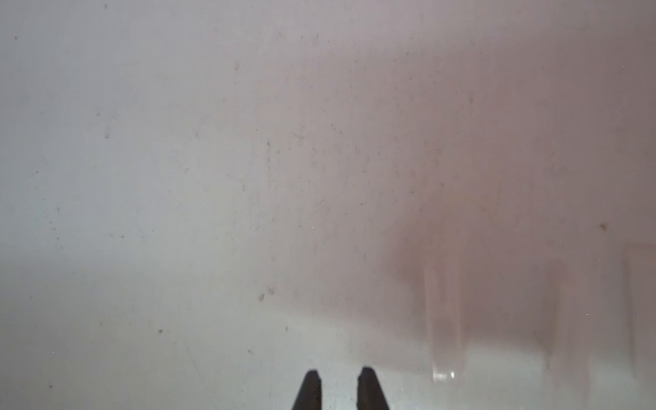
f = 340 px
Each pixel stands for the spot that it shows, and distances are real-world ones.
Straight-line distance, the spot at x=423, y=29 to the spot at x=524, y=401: 6 inches.
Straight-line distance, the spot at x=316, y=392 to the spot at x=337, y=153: 3 inches.
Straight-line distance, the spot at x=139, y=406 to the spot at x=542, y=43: 9 inches.
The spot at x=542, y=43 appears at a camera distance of 5 inches.
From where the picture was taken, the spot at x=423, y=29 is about 5 inches away.
